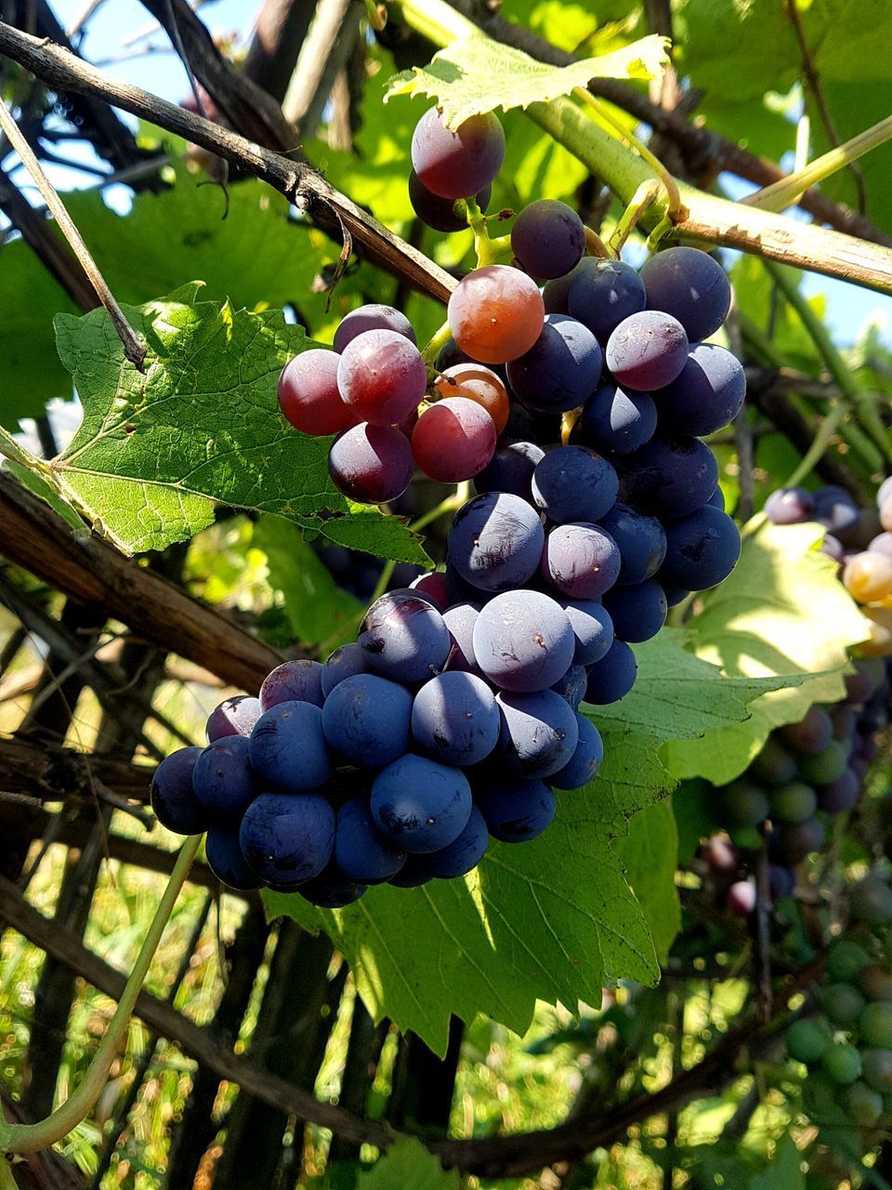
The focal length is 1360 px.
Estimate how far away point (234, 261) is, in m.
0.358
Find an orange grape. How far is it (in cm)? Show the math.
Pixel: (496, 314)
Endpoints: (476, 358), (515, 269)
Size in the image = √((515 - 476)² + (358 - 269)²) = 97 px
True size ≈ 1.7 cm
Distance from the camera = focal length × true size / size in the image = 1360 × 1.7 / 97 = 23.8 cm
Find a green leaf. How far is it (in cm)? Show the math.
Pixel: (194, 426)
Endpoints: (62, 358), (423, 551)
Size in the image = √((423 - 62)² + (551 - 358)²) = 409 px
True size ≈ 7.7 cm
Distance from the camera = focal length × true size / size in the image = 1360 × 7.7 / 409 = 25.6 cm
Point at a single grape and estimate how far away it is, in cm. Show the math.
Pixel: (420, 803)
Endpoints: (373, 786), (467, 819)
Size in the image = √((467 - 373)² + (819 - 786)²) = 100 px
True size ≈ 1.6 cm
Distance from the camera = focal length × true size / size in the image = 1360 × 1.6 / 100 = 21.8 cm
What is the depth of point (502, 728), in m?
0.227
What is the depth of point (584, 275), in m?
0.246
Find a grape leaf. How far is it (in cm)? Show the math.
Pixel: (539, 887)
Endpoints: (378, 1019), (774, 680)
Size in the image = √((774 - 378)² + (1019 - 680)²) = 521 px
True size ≈ 10.9 cm
Distance from the camera = focal length × true size / size in the image = 1360 × 10.9 / 521 = 28.5 cm
